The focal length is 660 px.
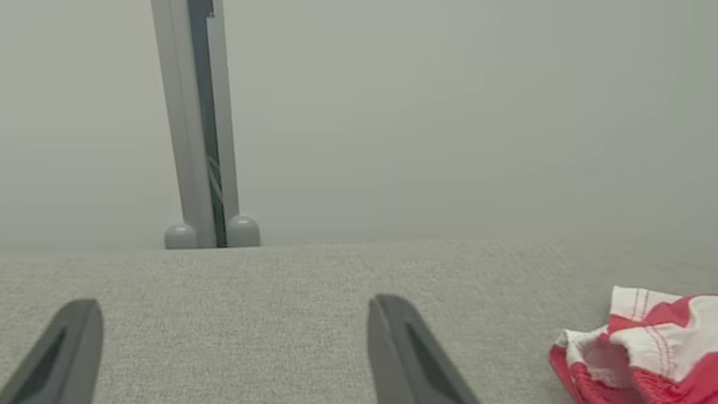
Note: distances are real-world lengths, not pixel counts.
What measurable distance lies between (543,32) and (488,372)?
0.462 meters

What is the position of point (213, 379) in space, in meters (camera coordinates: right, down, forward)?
(-0.072, 0.088, 0.317)

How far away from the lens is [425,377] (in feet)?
0.297

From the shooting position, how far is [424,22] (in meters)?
0.692

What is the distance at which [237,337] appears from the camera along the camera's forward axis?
35.2cm

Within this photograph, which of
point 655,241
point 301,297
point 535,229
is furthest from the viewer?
point 535,229

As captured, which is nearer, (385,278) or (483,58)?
(385,278)

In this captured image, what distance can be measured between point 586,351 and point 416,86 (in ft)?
1.483

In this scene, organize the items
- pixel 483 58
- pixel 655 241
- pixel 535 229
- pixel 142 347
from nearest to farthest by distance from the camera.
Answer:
pixel 142 347, pixel 655 241, pixel 483 58, pixel 535 229

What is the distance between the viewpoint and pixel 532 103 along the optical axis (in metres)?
0.741

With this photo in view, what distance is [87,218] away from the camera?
736 millimetres

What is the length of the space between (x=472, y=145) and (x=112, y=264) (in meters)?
0.441

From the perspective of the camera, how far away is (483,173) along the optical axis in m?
0.771

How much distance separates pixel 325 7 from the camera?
26.56 inches

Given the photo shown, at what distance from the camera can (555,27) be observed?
708mm

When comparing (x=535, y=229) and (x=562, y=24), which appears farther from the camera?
(x=535, y=229)

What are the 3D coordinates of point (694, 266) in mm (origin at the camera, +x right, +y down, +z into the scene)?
(206, 42, 455)

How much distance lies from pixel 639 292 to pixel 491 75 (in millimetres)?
383

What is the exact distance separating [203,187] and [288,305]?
393mm

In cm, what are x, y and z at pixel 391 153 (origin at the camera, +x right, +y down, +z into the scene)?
(3.2, -5.2, 75.0)

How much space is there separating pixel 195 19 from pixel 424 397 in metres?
0.644

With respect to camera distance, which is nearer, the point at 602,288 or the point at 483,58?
the point at 602,288

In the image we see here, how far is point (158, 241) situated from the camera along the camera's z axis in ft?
2.476
